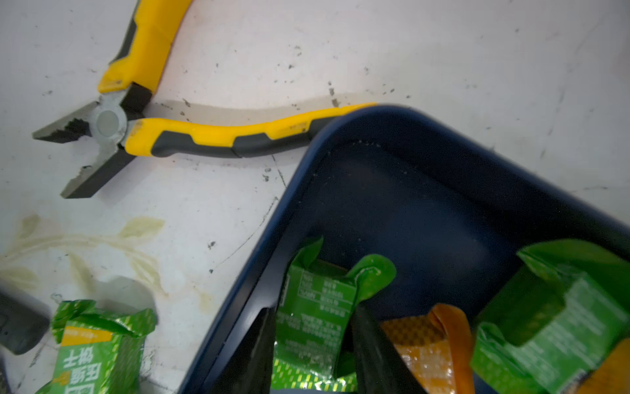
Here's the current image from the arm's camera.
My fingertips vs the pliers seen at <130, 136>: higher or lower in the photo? lower
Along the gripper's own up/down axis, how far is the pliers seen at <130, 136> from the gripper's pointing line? 6 centimeters up
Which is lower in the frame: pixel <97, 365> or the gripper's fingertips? pixel <97, 365>
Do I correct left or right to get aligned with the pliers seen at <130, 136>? left
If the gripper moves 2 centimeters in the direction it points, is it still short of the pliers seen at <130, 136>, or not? yes
